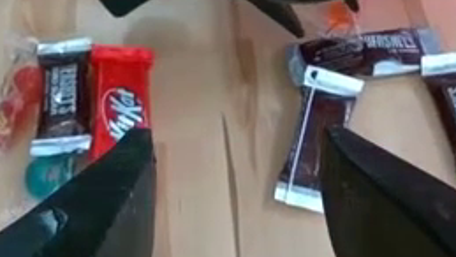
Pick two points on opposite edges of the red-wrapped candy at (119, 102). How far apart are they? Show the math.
True span ≈ 2.9 cm
Edges: (96, 102), (149, 103)
Apparent span = √((149 - 96)² + (103 - 102)²) = 53 px
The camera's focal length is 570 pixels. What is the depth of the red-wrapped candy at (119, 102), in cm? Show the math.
Depth = focal length × true span / apparent span = 570 × 2.9 / 53 = 31.2 cm
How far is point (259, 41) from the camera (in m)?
0.349
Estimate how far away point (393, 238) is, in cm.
7.8
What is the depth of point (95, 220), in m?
0.069
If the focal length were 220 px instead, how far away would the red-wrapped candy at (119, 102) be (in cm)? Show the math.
Depth = focal length × true span / apparent span = 220 × 2.9 / 53 = 12.0 cm
